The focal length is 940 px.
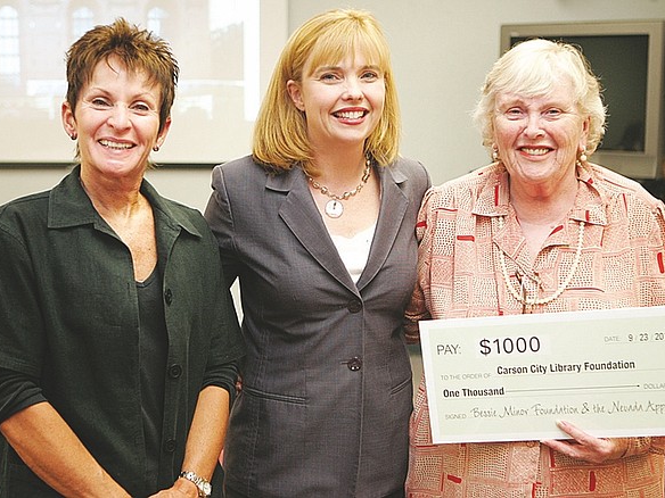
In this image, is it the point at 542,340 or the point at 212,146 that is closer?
the point at 542,340

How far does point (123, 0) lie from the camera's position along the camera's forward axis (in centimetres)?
595

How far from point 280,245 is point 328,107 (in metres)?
0.35

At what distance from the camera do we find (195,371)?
1.97 meters

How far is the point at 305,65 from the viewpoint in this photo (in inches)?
88.9

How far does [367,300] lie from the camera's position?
218cm

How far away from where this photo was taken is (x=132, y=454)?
1844mm

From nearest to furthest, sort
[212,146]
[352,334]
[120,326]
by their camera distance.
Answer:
[120,326], [352,334], [212,146]

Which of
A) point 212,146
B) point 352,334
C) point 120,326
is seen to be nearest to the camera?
point 120,326

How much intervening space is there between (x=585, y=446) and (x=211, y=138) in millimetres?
4476

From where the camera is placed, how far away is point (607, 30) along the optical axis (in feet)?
18.4

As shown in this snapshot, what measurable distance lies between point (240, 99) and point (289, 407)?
418cm

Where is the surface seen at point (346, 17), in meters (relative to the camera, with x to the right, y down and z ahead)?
(0.03, -0.56, 2.24)

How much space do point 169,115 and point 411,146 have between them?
463cm

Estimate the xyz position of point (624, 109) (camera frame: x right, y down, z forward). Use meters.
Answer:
(1.78, -0.85, 5.71)

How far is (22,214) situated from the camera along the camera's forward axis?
1.78m

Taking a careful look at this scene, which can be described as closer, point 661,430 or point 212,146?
point 661,430

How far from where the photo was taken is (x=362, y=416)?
85.8 inches

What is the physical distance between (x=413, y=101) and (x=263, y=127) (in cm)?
424

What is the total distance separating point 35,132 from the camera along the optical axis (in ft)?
19.6

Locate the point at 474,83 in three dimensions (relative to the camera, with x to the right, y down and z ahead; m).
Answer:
(0.98, -1.15, 6.50)

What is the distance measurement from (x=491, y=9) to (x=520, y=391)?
192 inches
